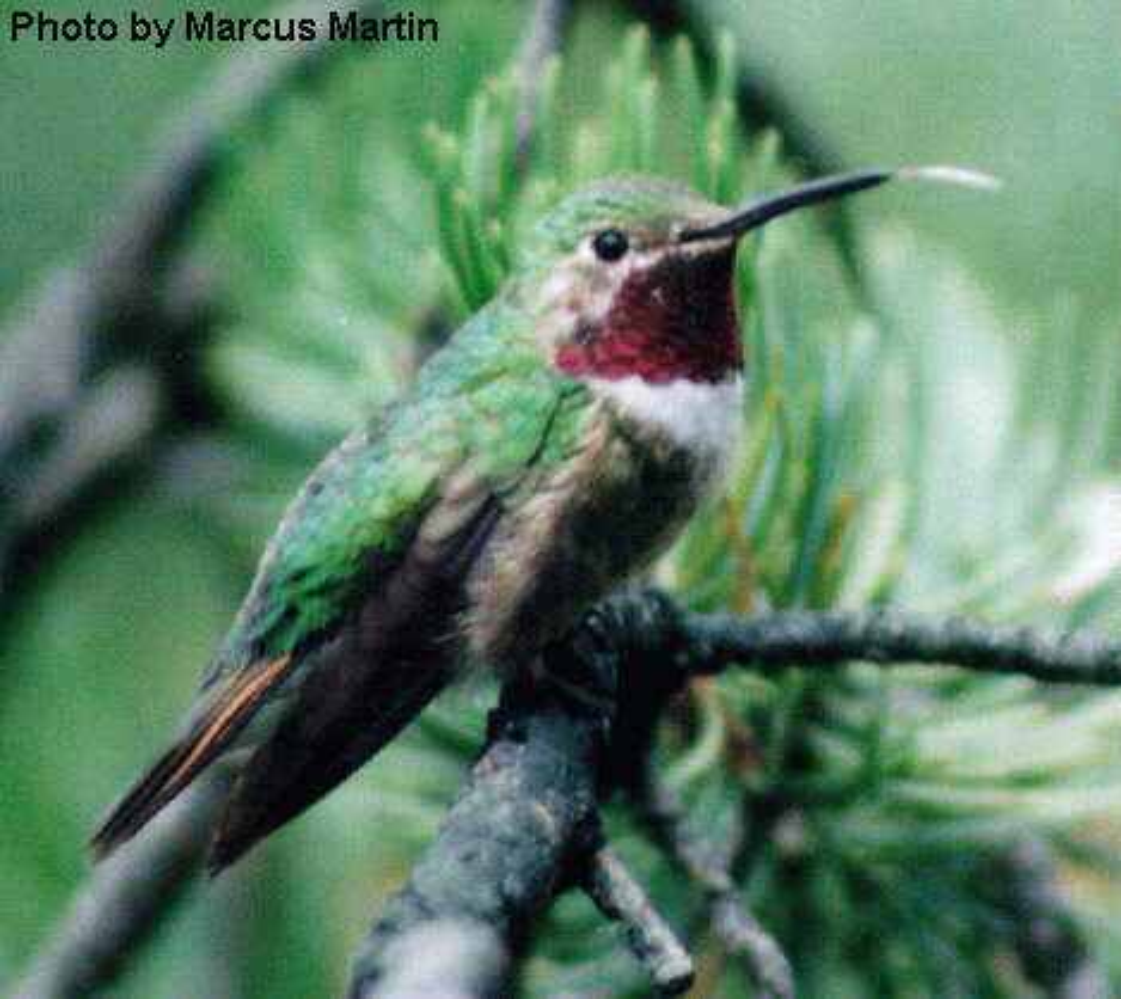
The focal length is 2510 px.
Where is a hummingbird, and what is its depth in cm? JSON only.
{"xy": [486, 503], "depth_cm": 20.9}
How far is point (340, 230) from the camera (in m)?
0.254
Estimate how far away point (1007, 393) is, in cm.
25.1
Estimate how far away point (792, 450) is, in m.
0.205
